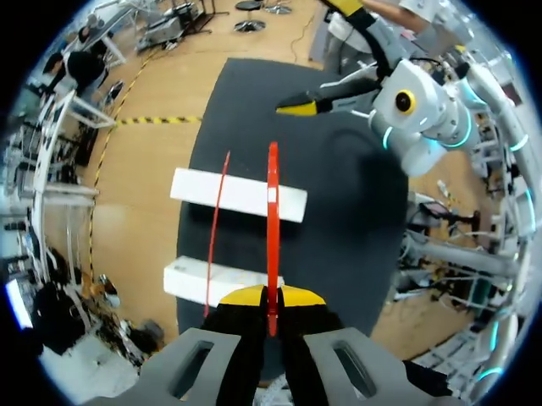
In terms of distance to the camera, which is greater: the surface at (355, 82) or the surface at (320, 149)? Use a full sentence. Between the surface at (355, 82) and the surface at (320, 149), the greater distance from the camera belongs to the surface at (320, 149).
Distance from camera to the surface at (168, 178) minus distance to the straight red tape near (214, 223): what is it? Use a full sentence. Along the optical axis, the surface at (168, 178) is offset behind the straight red tape near (214, 223) by 83.3 cm.
Out of the surface at (362, 234) and the surface at (174, 129), which one is the farther away? Use a full sentence. Of the surface at (362, 234) and the surface at (174, 129), the camera is farther from the surface at (174, 129).
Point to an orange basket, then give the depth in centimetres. No orange basket in view, so I can't say.
